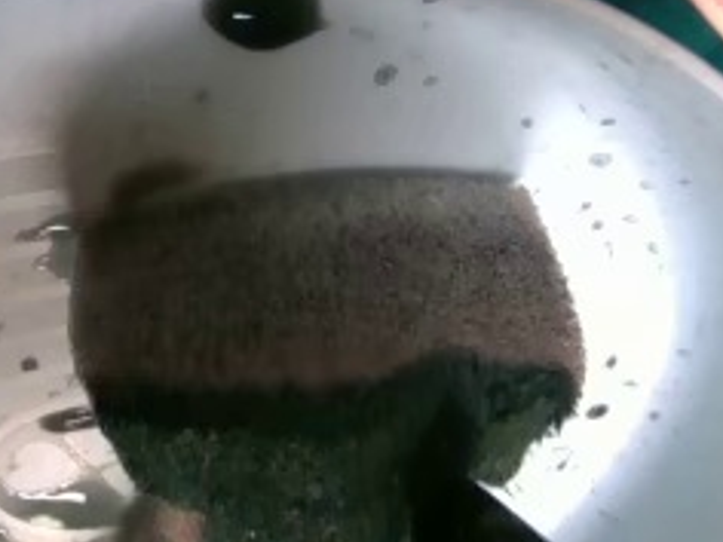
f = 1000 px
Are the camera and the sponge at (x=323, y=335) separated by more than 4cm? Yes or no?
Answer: yes
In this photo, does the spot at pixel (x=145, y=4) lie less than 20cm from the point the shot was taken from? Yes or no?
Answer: yes
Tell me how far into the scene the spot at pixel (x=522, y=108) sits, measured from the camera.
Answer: 10.8cm
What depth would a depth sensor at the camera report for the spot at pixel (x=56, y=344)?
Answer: 11.8cm
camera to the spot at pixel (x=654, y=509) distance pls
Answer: 17.0cm
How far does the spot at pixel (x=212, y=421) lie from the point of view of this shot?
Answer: 8.9cm
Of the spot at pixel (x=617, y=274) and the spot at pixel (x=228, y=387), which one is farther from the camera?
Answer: the spot at pixel (x=617, y=274)
